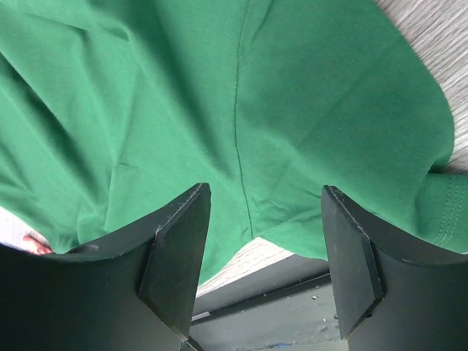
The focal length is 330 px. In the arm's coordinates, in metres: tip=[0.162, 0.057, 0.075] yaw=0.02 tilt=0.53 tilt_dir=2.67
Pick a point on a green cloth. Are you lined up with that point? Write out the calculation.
Green cloth: pixel (246, 72)
Where the gripper would land: (308, 134)
Offset right in the image ≈ -0.044 m
Offset up in the image ≈ 0.026 m
Image right, in the arm's axes = (cos(yaw), sin(yaw)) = (cos(0.02), sin(0.02)) = (1.000, 0.020)
Image up, in the arm's axes = (-sin(yaw), cos(yaw)) = (-0.020, 1.000)
Move = offset right × image right + offset up × image up = -0.044 × (1.000, 0.020) + 0.026 × (-0.020, 1.000) = (-0.045, 0.025) m
Target = tip + move = (0.162, 0.057) + (-0.045, 0.025) = (0.117, 0.082) m
Distance to move = √((-0.045)² + 0.025²) = 0.051 m
Lined up (within 0.02 m)? 0.051 ≥ 0.02, so no
